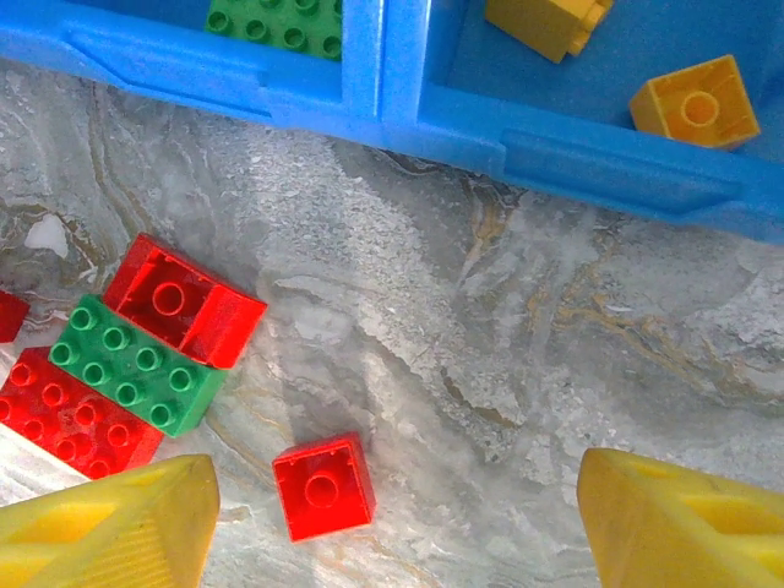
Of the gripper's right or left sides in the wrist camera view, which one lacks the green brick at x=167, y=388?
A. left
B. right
B. right
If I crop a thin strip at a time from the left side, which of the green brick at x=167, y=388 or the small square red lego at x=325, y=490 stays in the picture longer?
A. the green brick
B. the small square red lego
B. the small square red lego
